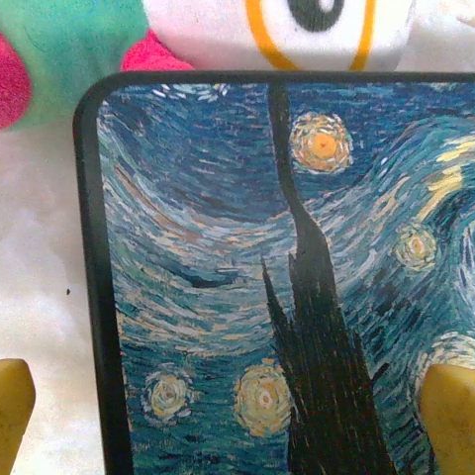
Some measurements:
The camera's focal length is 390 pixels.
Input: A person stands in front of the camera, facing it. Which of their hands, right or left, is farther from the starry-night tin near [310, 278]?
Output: right
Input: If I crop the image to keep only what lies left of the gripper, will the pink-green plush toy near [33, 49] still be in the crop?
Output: yes
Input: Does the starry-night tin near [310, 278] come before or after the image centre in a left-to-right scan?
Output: after
